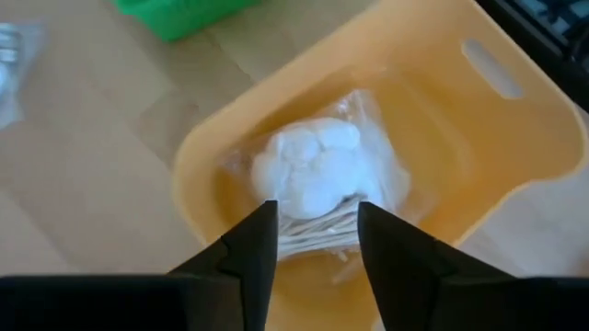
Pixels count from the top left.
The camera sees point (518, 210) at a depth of 23.7 cm.
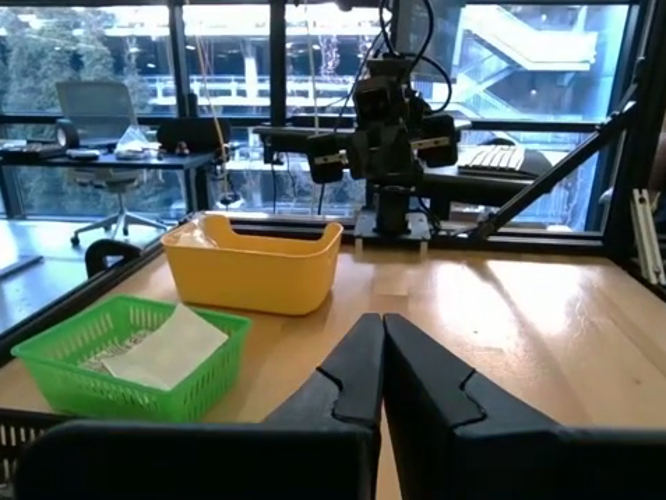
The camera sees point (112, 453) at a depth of 3.5 cm.
